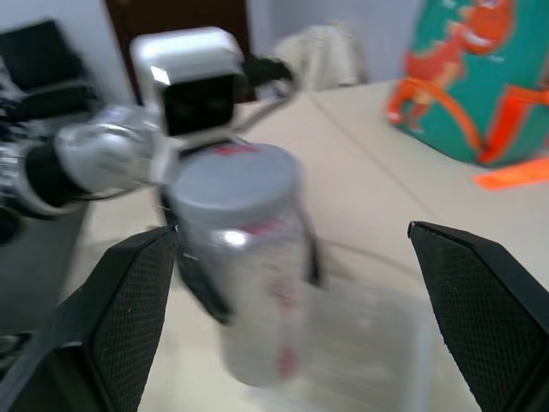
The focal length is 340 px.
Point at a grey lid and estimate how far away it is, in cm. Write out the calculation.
Pixel: (232, 184)
Endpoints: (171, 185), (298, 185)
Apparent size = 298 - 171 = 127 px
Real size ≈ 5.1 cm
Depth = focal length · real size / apparent size = 340 · 5.1 / 127 = 13.7 cm
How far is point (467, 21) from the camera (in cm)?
45.9
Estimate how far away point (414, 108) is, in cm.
52.5
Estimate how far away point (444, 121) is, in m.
0.480
